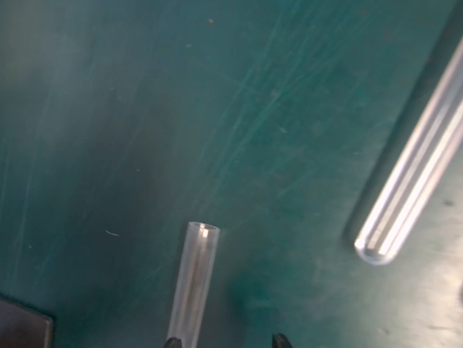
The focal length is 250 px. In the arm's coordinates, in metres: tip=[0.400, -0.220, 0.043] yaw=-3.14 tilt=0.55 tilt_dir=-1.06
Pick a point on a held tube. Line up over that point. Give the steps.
Held tube: pixel (193, 287)
Going straight down, the gripper lands at: (240, 312)
Error right in the image: about -0.024 m
Error up in the image: about 0.009 m
Image right, in the arm's axes = (cos(yaw), sin(yaw)) = (cos(-3.14), sin(-3.14)) = (-1.000, -0.002)
Image up, in the arm's axes = (-sin(yaw), cos(yaw)) = (0.002, -1.000)
Move = error right * image right + error up * image up = -0.024 * (-1.000, -0.002) + 0.009 * (0.002, -1.000) = (0.024, -0.009) m
New position = tip + move = (0.400, -0.220) + (0.024, -0.009) = (0.424, -0.229) m
Length of the move = sqrt(0.024^2 + (-0.009)^2) = 0.026 m
Lined up to begin with (within 0.02 m)? 0.026 >= 0.02, so no
